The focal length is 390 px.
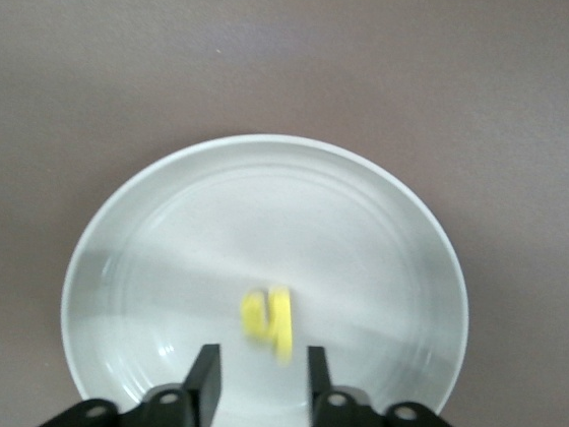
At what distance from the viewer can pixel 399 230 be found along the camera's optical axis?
192 millimetres

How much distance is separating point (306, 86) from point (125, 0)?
9.2 centimetres

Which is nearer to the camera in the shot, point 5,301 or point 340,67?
point 340,67

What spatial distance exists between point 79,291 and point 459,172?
0.199 meters

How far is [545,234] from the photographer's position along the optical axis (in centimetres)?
20.8

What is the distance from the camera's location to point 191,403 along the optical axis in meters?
0.120

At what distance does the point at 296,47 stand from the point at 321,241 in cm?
9.5

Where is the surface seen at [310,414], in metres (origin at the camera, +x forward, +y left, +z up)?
(0.122, -0.008, -0.064)

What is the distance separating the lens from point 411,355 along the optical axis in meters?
0.210

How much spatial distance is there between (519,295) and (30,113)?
0.274 meters

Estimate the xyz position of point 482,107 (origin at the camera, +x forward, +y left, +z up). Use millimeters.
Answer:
(194, -98, 53)

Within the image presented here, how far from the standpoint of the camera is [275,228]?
200 mm

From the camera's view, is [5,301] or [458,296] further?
[5,301]

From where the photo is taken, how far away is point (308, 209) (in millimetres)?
197

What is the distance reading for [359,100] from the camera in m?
0.193

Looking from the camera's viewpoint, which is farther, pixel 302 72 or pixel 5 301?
pixel 5 301

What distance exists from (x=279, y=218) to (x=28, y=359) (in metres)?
0.168

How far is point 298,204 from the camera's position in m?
0.196

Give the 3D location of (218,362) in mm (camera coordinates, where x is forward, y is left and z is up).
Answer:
(155, 26, -60)

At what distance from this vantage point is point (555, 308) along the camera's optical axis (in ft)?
0.711

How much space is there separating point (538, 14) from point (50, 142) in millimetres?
244
